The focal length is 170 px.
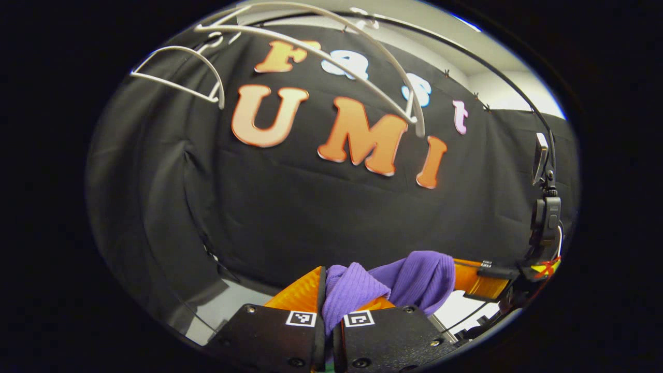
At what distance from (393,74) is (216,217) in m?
1.245

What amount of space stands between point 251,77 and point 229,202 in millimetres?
682

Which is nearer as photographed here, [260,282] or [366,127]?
[366,127]

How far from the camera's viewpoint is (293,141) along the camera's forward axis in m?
0.633

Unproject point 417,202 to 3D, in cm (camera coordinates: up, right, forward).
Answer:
(-7.0, 42.1, 72.0)

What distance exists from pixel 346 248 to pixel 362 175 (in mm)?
400

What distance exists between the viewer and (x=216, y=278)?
2.003ft

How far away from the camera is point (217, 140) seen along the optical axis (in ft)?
2.032

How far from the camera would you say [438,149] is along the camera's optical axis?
679mm

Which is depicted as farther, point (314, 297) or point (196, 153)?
point (196, 153)

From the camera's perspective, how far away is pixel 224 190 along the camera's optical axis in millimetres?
675

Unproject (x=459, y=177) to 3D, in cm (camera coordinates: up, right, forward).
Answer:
(7.5, 70.1, 69.8)

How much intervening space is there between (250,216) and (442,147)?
1010 millimetres

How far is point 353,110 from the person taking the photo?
0.613 meters

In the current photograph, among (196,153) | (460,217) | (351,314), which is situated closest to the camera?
(351,314)

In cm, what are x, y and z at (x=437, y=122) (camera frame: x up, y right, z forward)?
(39.6, 55.2, 65.9)

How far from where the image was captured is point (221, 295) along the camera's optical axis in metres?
0.533

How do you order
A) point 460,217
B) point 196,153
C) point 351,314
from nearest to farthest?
point 351,314 < point 196,153 < point 460,217

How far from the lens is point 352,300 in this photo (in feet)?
0.264

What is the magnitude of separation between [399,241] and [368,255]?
6.96 inches

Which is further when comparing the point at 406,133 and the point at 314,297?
the point at 406,133

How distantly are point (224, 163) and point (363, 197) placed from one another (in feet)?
2.184

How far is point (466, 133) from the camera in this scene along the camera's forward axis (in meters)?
0.649
